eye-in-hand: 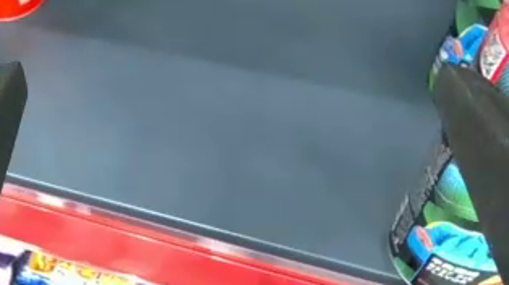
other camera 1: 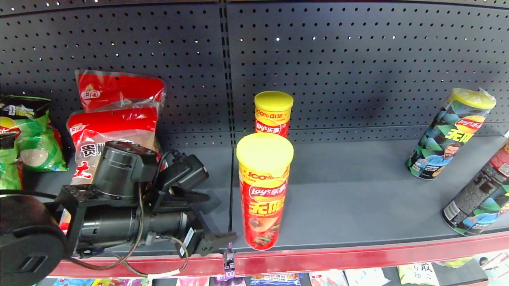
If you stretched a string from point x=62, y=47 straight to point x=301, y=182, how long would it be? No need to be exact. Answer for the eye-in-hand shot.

Around 0.22 m.

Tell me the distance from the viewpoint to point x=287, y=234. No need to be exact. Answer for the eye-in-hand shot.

Around 0.32 m.

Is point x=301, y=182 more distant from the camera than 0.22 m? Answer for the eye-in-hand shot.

Yes.

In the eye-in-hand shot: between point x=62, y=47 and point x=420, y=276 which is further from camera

Point x=62, y=47.

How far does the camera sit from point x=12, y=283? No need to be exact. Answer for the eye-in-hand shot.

Around 0.70 m.

